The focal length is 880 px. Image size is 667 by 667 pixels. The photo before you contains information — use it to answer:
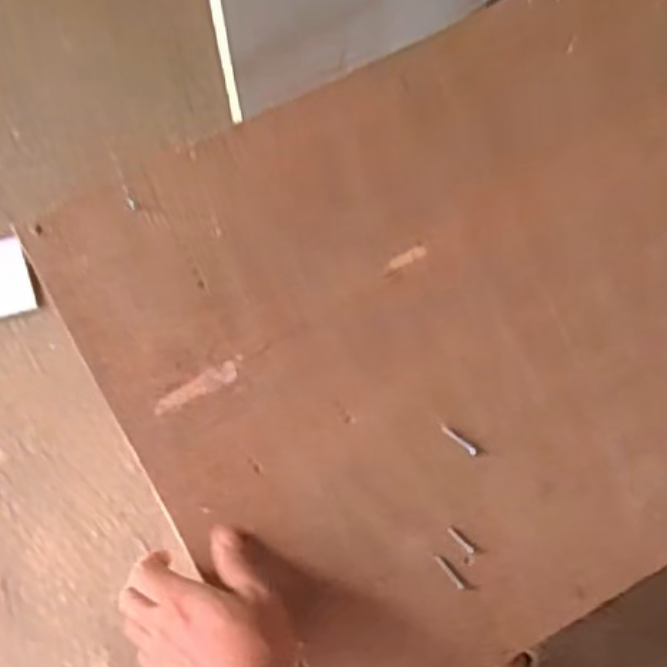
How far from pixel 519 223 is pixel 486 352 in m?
0.11

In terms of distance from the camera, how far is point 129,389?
0.66m

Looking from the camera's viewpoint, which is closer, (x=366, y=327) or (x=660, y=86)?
(x=366, y=327)

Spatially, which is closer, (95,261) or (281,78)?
(95,261)

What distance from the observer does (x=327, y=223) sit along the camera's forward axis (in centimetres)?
69.7

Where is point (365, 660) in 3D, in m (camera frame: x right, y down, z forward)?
(0.025, 0.255, 0.669)

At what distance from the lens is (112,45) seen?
133.4 centimetres

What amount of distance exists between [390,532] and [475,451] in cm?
9.6

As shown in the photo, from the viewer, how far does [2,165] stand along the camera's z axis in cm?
127.1

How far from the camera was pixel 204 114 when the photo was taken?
4.336 ft

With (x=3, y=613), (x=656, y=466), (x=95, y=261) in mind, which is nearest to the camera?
(x=95, y=261)

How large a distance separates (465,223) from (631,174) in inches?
5.99

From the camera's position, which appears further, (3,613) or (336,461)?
(3,613)

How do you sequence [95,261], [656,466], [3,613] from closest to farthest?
[95,261]
[656,466]
[3,613]

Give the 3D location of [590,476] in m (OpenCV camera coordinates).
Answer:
(0.213, 0.119, 0.722)

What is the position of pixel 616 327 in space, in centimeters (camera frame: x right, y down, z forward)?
(23.1, -0.4, 72.2)

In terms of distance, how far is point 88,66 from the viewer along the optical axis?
132.7 cm

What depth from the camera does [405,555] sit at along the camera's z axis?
0.68 meters

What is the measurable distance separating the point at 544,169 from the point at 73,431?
0.78 meters

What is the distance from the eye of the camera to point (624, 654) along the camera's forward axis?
131.9 centimetres

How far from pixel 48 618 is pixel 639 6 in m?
1.02

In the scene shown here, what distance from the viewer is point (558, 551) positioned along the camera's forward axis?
2.338 feet

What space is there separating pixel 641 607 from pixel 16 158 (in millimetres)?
1143
